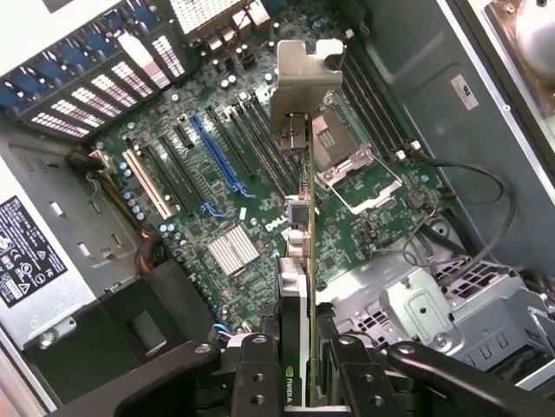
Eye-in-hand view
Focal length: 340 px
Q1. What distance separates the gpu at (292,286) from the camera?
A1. 14.1 cm

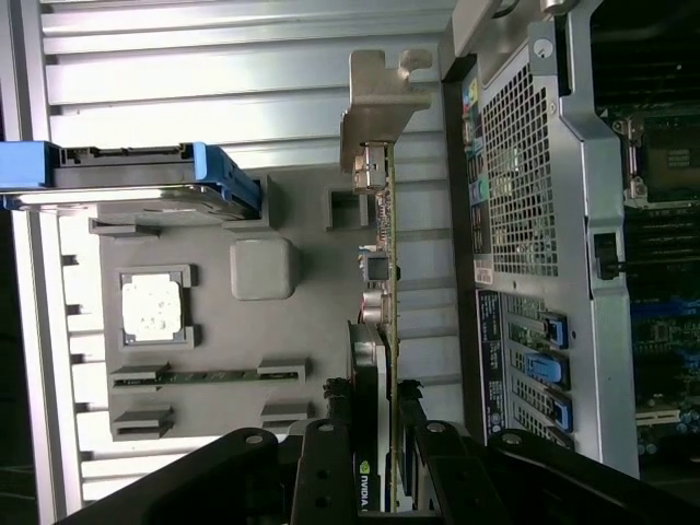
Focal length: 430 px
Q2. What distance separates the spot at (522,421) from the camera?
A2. 30.9 cm

